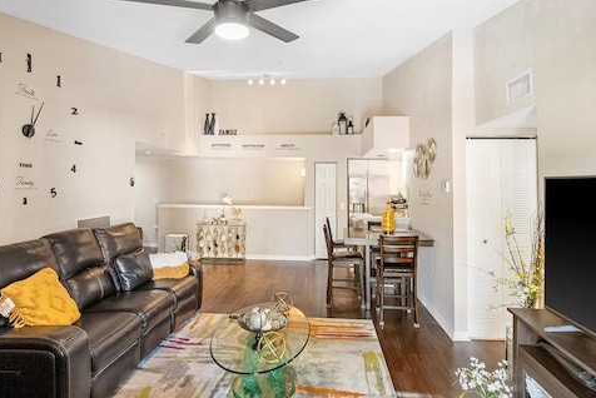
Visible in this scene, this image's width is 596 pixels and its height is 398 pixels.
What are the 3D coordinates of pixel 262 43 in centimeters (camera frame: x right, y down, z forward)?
(-45, -198, 415)

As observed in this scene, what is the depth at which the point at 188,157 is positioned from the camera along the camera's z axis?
6.82 m

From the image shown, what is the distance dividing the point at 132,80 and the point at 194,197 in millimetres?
3237

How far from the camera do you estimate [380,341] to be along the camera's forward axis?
3430mm

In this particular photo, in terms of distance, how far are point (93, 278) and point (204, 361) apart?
4.11 feet

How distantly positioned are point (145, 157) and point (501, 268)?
21.2 feet

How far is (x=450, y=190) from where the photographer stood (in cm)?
357

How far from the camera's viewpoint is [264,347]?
2403mm

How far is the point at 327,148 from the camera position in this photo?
22.2ft

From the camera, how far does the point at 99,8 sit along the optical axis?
9.82 ft

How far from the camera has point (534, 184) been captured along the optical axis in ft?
11.3

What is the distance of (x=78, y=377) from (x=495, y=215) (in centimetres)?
374

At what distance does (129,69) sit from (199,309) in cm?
328

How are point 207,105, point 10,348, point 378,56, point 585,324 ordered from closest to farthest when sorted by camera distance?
point 585,324
point 10,348
point 378,56
point 207,105

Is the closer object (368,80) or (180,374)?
(180,374)

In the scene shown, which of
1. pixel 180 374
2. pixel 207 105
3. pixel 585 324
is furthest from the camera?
pixel 207 105

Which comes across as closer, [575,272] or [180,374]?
[575,272]

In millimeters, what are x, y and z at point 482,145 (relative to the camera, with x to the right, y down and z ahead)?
(1910, -558, 3448)

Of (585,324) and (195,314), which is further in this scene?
(195,314)

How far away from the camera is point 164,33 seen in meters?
3.71

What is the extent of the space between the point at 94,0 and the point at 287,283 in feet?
14.1

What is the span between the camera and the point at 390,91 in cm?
603

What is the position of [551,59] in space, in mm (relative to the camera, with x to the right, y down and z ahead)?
(1808, -1000, 2354)
